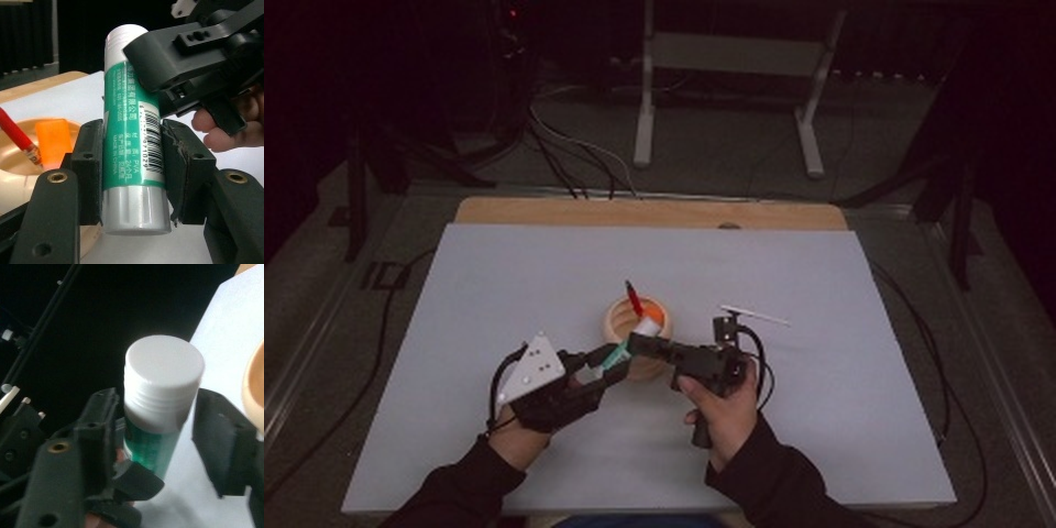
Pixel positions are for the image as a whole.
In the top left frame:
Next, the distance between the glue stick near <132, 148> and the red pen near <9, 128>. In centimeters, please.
14.3 cm.

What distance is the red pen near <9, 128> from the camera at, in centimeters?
18.3 cm.

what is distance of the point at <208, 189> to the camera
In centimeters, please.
7.6 cm.

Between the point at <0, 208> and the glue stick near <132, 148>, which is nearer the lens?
The glue stick near <132, 148>.

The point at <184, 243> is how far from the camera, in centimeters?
23.5 cm.

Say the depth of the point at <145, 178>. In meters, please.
0.077 m.

